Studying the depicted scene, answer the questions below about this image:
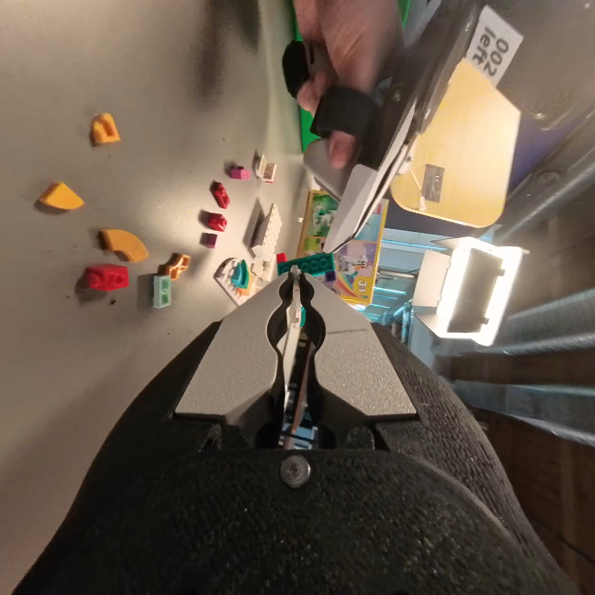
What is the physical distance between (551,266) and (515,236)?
531 mm

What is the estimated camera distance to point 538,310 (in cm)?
241.7

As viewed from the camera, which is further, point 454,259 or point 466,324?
point 454,259

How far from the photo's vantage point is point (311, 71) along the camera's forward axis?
0.599 feet

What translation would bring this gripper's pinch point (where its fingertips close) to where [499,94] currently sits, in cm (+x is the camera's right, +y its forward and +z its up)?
(40.3, 34.4, 39.0)

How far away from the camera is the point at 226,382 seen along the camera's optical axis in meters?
0.073

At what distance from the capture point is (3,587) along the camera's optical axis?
8.2 cm

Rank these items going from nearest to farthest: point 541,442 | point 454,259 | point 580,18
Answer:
point 580,18
point 454,259
point 541,442

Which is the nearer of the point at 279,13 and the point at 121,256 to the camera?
the point at 121,256

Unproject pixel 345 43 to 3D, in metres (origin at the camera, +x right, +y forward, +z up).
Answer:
(0.028, 0.148, 0.151)

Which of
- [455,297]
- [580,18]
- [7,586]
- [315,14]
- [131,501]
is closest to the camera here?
[131,501]

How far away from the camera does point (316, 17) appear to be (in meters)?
0.157

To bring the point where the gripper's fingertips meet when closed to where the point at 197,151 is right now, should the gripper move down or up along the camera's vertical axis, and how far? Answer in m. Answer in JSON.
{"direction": "up", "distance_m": 0.068}

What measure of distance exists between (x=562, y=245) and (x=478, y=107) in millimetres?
3352

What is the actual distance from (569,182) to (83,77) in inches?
141.09

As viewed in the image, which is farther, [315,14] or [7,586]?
[315,14]

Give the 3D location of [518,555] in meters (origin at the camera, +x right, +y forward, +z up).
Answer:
(0.037, 0.041, -0.043)

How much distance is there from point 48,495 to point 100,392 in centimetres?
3.6

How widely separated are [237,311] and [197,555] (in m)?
0.072

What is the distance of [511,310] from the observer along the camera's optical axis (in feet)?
11.219

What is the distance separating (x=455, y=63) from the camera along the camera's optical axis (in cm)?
16.2

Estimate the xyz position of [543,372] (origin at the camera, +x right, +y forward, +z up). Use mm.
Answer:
(2800, 2839, -848)

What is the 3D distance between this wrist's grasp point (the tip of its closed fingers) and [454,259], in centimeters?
74.0

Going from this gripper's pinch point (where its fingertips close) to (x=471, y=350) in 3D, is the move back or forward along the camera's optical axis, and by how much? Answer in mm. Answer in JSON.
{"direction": "forward", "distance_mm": 3276}

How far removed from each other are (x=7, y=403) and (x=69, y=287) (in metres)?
0.038

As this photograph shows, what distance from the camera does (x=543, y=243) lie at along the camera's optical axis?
296.7cm

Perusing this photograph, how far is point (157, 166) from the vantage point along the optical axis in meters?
0.113
